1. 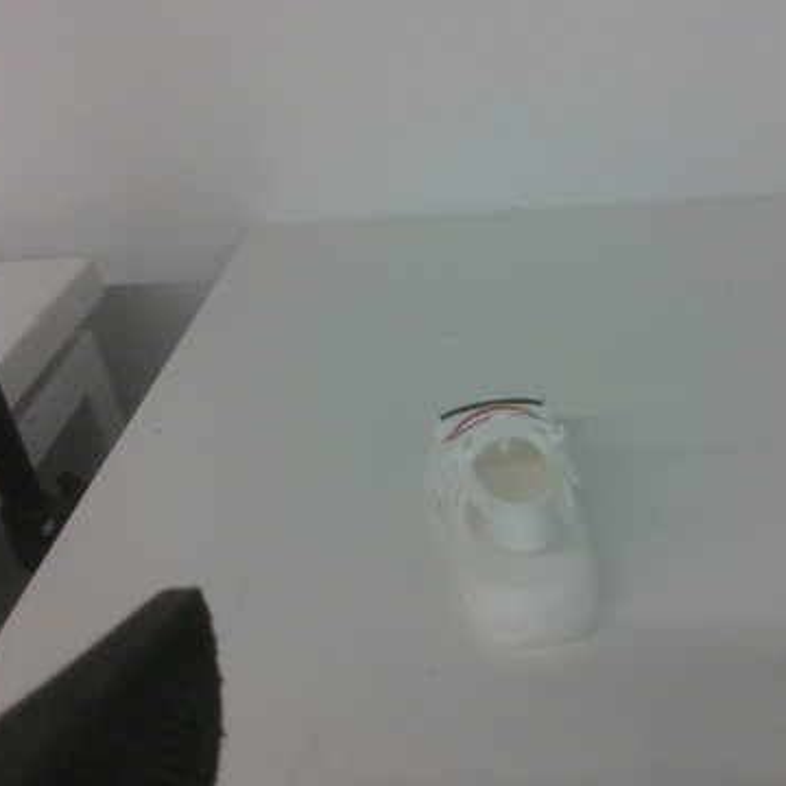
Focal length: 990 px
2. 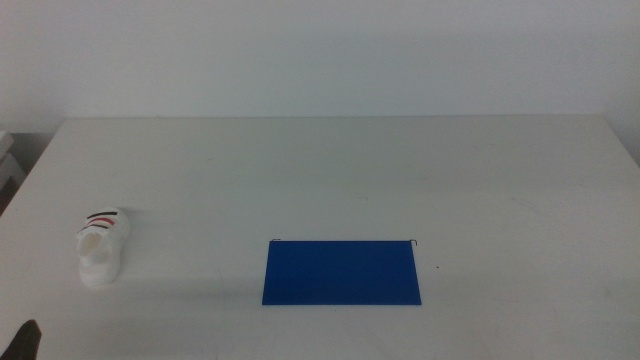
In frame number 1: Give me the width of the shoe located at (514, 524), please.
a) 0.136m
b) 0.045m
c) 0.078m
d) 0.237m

b) 0.045m

